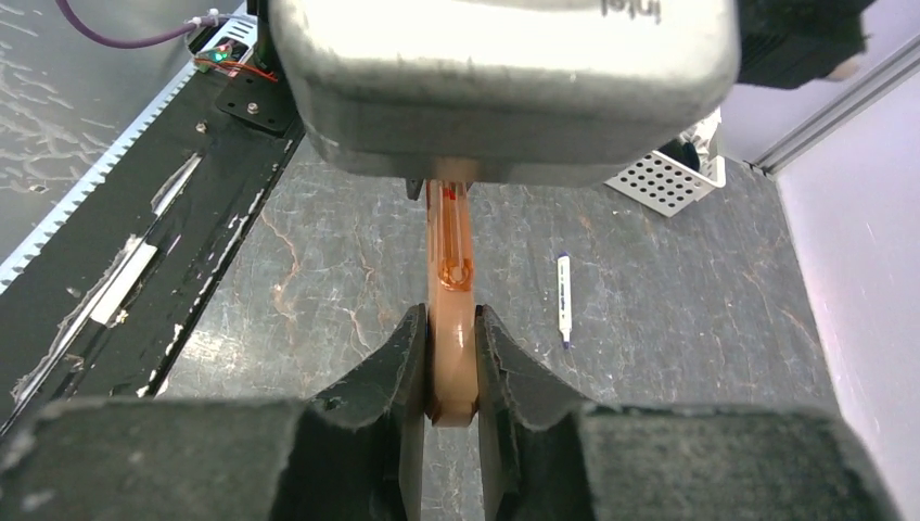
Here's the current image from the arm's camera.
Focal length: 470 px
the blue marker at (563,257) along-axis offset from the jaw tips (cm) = 25
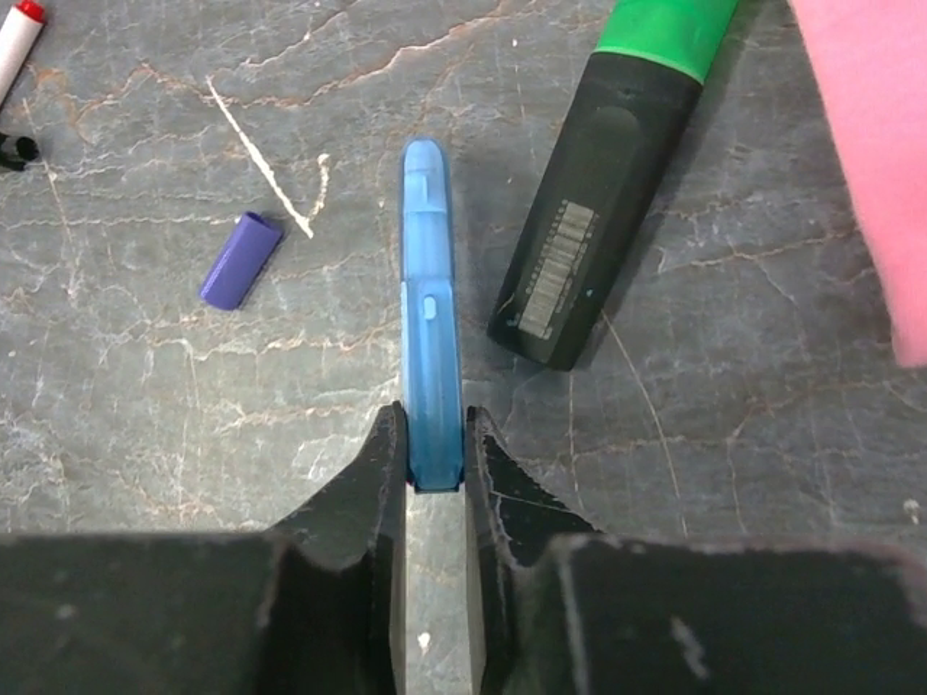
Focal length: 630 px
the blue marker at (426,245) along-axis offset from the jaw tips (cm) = 3
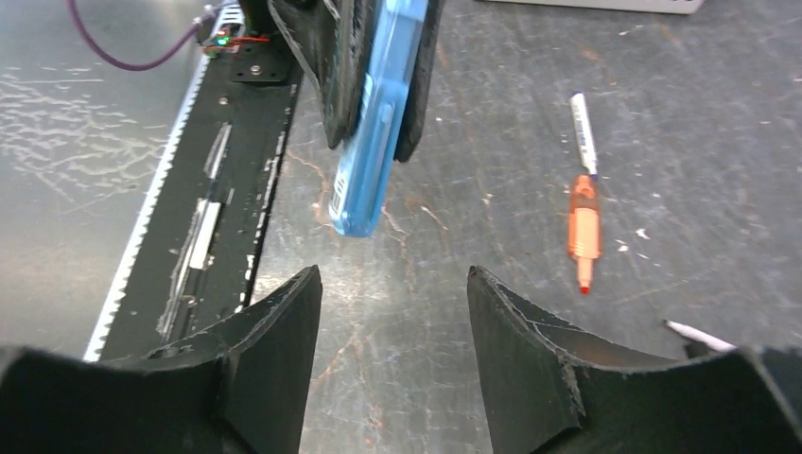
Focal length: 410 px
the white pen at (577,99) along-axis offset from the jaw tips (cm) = 30
